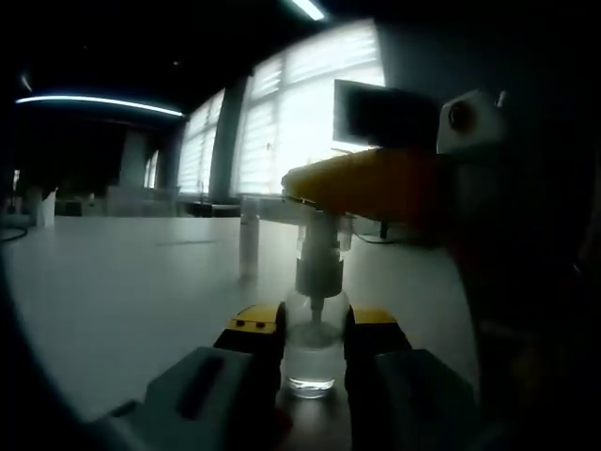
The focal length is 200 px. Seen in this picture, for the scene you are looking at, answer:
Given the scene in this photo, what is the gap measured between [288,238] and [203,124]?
3050mm

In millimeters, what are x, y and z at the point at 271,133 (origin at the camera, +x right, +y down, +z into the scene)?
(-325, -793, 1781)

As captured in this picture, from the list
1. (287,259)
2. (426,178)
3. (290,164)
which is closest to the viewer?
(426,178)

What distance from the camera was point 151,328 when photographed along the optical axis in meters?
0.119

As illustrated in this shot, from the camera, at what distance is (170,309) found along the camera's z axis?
0.160 meters

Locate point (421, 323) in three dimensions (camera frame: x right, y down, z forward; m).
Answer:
(0.125, 0.116, 0.169)

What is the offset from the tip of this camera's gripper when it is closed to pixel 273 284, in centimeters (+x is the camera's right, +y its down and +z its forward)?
(-4.4, 4.6, 15.1)

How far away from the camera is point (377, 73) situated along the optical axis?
1.162 metres

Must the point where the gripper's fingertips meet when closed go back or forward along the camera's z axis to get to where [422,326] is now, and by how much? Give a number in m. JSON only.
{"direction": "forward", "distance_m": 0.039}

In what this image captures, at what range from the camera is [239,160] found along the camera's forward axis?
2.065 m

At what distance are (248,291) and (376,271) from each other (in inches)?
9.51

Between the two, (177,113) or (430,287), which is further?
(177,113)

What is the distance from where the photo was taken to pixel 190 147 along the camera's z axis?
294.8 cm

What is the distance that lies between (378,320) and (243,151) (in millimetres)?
2208

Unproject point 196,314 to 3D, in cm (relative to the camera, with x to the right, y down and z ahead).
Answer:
(-11.2, 9.9, 16.5)

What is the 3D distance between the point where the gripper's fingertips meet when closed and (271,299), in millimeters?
122

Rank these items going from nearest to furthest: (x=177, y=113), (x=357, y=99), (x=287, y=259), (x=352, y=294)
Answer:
(x=352, y=294) → (x=287, y=259) → (x=357, y=99) → (x=177, y=113)

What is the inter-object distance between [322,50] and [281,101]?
0.682 metres

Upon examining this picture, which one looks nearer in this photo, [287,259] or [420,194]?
[420,194]

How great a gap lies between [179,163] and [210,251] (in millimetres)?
3756

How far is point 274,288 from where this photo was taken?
260 millimetres

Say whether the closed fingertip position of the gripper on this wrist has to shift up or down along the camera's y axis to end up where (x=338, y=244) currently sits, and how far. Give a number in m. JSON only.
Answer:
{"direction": "up", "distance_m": 0.038}

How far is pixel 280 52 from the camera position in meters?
1.759

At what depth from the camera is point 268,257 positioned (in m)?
0.412

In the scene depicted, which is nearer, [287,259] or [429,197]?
[429,197]

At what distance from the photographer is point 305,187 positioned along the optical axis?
75 mm

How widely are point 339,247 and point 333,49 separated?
2.030m
